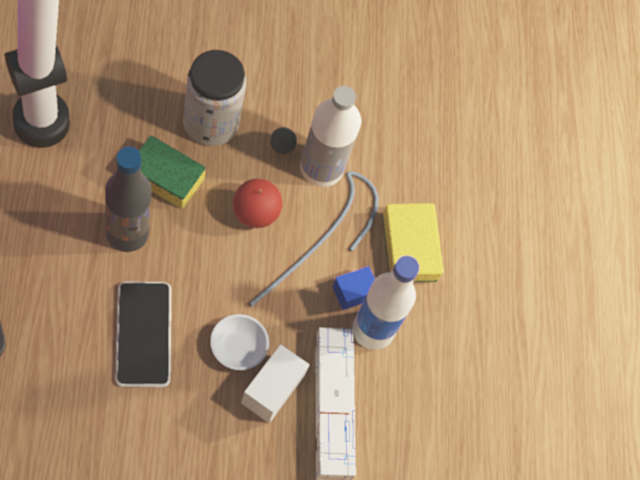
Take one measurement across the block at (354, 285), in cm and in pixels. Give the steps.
True size: about 4.8 cm
Edges: (350, 272), (360, 304)
Size in the image = sqrt((360 - 350)^2 + (304 - 272)^2) = 34 px
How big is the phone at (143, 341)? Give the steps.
True size: about 14.7 cm
Edges: (143, 282), (143, 386)
Size in the image = 386 - 282 = 104 px
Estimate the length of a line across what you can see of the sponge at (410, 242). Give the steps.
True size: about 7.5 cm
Edges: (386, 245), (438, 239)
Size in the image = sqrt((438 - 386)^2 + (245 - 239)^2) = 52 px
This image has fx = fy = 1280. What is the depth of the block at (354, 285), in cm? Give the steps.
Depth = focal length * true size / size in the image = 1280 * 4.8 / 34 = 180.7 cm
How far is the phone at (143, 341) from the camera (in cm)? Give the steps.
Depth = focal length * true size / size in the image = 1280 * 14.7 / 104 = 180.9 cm
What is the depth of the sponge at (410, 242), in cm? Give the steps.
Depth = focal length * true size / size in the image = 1280 * 7.5 / 52 = 184.6 cm
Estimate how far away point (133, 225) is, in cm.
170.3
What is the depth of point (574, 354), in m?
1.82
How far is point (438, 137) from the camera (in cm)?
193.0
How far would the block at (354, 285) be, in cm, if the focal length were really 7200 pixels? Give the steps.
Depth = focal length * true size / size in the image = 7200 * 4.8 / 34 = 1016.5 cm
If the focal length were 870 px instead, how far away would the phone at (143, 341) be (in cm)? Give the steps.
Depth = focal length * true size / size in the image = 870 * 14.7 / 104 = 123.0 cm
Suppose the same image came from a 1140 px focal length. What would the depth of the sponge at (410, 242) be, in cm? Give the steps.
Depth = focal length * true size / size in the image = 1140 * 7.5 / 52 = 164.4 cm
